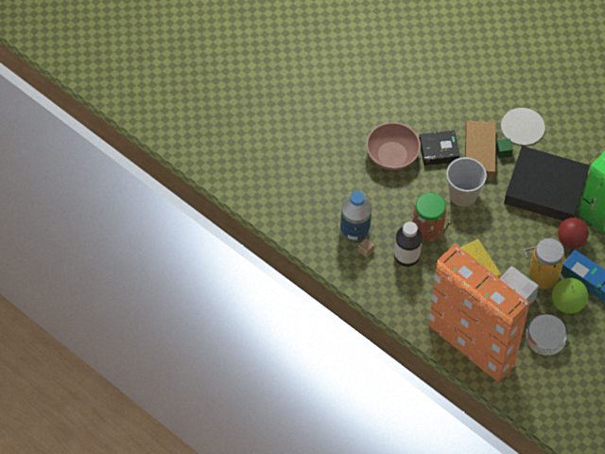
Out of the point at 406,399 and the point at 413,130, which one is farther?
the point at 413,130

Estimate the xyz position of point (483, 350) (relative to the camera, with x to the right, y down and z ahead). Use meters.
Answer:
(0.374, 0.255, 4.268)

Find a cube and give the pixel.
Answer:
(504, 148)

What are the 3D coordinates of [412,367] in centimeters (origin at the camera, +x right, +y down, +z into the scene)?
(28.1, 35.8, 527.0)

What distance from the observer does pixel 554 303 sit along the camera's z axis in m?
4.382

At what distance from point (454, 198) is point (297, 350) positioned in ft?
1.821

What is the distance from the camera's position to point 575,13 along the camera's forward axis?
4.802 meters

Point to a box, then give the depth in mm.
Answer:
(477,312), 4168 mm

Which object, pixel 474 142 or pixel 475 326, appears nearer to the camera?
pixel 475 326

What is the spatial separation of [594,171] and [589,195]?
3.67 inches

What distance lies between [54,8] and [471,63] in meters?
0.972

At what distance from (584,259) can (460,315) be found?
0.359 metres

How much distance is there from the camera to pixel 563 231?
4.444 meters

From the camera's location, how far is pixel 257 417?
465.8 centimetres

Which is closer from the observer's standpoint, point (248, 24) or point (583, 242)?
point (583, 242)

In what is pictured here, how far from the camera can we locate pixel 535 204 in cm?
450.2

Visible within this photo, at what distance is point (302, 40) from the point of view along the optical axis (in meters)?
4.754

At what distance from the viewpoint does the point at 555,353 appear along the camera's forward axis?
435.1cm

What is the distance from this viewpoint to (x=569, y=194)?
14.802ft
